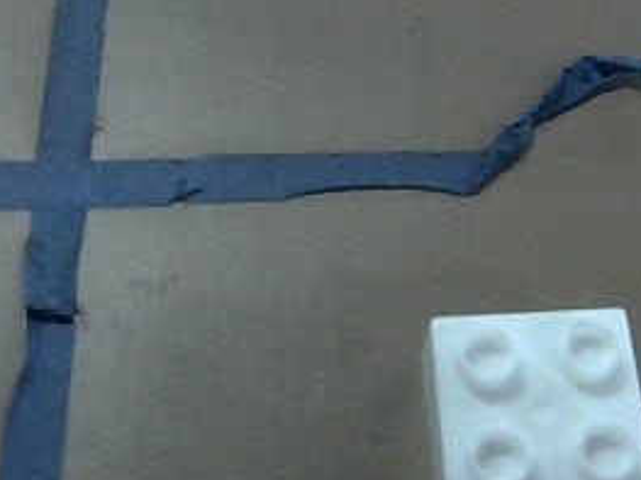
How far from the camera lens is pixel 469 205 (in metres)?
0.210

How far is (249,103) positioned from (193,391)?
0.058 meters

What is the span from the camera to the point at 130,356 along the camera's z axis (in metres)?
0.197

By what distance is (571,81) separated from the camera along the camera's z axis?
222 mm

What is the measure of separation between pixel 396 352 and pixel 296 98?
5.5 cm

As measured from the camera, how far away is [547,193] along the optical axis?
0.211 meters

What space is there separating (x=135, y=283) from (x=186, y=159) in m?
0.026

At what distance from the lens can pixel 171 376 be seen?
0.642 ft

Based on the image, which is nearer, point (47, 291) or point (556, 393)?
point (556, 393)

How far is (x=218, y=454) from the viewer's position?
19.0cm

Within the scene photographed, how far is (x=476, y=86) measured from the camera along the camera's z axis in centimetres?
22.2

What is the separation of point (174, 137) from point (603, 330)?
0.089 meters

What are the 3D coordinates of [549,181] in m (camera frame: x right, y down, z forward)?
(0.043, -0.011, 0.212)

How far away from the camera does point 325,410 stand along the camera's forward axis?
7.59 inches

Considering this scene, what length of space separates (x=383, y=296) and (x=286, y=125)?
40mm

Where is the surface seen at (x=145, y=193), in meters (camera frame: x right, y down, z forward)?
(-0.032, -0.009, 0.211)

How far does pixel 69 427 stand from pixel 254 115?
0.219 ft

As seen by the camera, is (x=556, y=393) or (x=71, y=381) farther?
(x=71, y=381)

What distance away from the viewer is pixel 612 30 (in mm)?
228

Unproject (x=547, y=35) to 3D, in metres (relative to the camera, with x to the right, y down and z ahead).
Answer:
(0.046, -0.042, 0.227)
